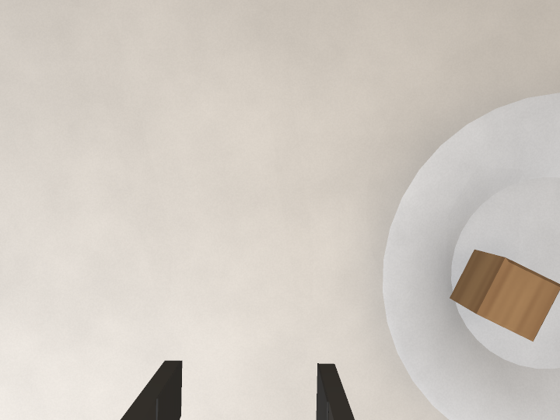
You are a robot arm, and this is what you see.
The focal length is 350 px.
What's the camera depth reading for the plate seen at column 435, row 243 in m?
0.149
What is the distance between the plate seen at column 435, row 243 and the spot at pixel column 110, row 246, measured point to point in m?
0.143
Looking at this photo, what's the depth of the cube seen at column 505, row 293 in m?
0.130
How far off is the spot at pixel column 333, row 336 from whoever took this picture in m?
0.160
what's the real distance the cube seen at column 505, row 293 to the spot at pixel column 370, row 165
(in m)
0.072
